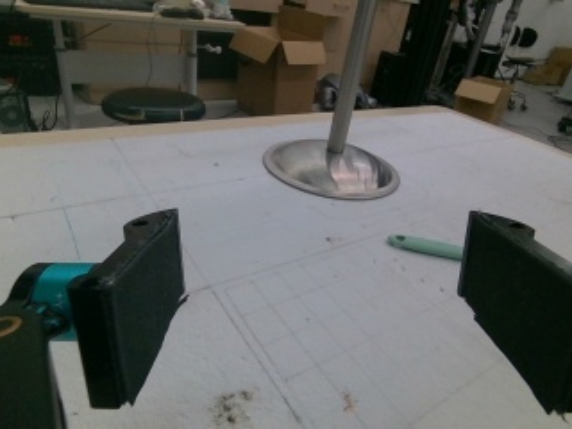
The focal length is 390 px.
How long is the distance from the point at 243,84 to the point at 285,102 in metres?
0.356

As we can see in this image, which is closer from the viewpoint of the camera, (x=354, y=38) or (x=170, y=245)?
(x=170, y=245)

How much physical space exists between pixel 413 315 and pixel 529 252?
17.8 centimetres

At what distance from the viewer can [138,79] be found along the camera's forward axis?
71.58 inches

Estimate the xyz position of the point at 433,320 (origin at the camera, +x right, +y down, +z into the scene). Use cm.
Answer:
(9.1, 6.6, 24.0)

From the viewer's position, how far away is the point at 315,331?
219 millimetres

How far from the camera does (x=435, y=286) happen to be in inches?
10.58

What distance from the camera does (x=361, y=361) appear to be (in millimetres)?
206

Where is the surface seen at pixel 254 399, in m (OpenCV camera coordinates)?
(-0.014, 0.086, 0.179)

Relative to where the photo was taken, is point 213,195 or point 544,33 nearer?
point 213,195

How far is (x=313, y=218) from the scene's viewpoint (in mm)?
326

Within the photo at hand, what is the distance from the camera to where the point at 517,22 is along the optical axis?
343.2 centimetres

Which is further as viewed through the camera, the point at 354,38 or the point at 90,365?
the point at 354,38

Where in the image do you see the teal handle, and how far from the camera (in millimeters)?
(424, 247), 302 millimeters

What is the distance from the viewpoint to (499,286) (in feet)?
0.277

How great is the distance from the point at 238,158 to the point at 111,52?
166.2 cm

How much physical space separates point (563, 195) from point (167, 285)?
0.499 m

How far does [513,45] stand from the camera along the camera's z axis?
339.8 centimetres
